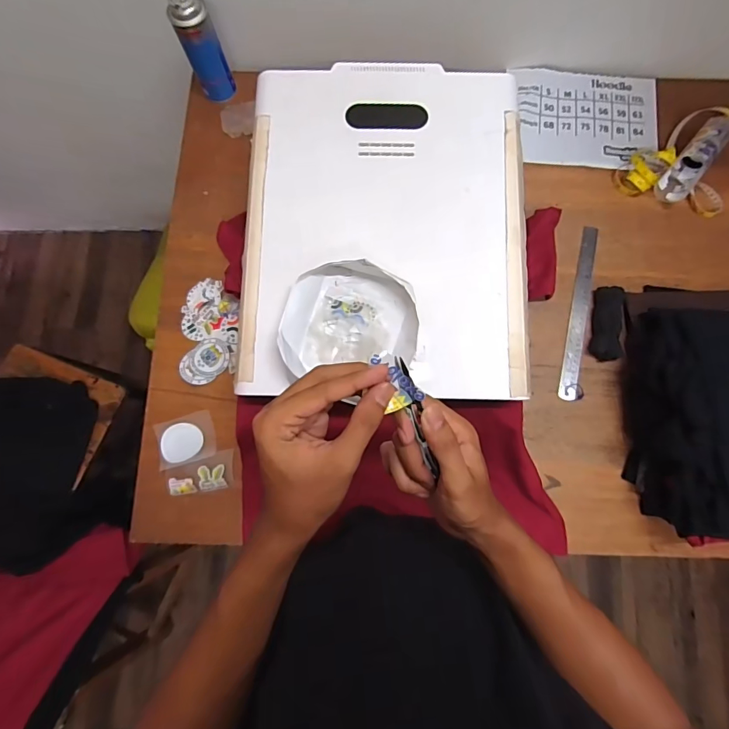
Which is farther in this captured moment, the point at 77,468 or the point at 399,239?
the point at 77,468

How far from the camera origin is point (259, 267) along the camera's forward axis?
0.620 m

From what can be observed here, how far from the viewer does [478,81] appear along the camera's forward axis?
0.644m

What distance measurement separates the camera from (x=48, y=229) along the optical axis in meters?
1.822

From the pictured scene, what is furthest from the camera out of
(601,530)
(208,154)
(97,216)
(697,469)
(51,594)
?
(97,216)

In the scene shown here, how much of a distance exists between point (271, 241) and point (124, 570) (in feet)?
2.811

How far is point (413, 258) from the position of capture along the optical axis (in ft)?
2.016

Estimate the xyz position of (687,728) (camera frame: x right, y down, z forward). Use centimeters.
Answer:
(25.4, 28.6, 33.9)

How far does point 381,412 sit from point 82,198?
6.495 feet

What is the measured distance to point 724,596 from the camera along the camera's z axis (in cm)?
140.3

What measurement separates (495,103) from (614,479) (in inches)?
24.61

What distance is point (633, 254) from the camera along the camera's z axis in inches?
30.69

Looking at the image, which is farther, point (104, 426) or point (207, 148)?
point (104, 426)

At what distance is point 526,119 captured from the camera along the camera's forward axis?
0.831 metres

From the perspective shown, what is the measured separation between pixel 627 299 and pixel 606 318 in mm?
66

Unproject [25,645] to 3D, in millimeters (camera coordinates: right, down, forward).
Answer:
(-694, 576, 920)

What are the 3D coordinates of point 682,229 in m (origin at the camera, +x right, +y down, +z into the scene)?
(0.588, -0.250, 0.778)

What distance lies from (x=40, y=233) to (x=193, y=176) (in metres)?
1.398

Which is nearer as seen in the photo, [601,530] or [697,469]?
[697,469]

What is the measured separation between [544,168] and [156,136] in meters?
1.636

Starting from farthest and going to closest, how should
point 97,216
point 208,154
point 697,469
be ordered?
point 97,216 > point 208,154 > point 697,469

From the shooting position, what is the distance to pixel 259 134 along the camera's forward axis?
65.7 cm

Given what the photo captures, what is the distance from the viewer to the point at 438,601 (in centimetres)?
41.1
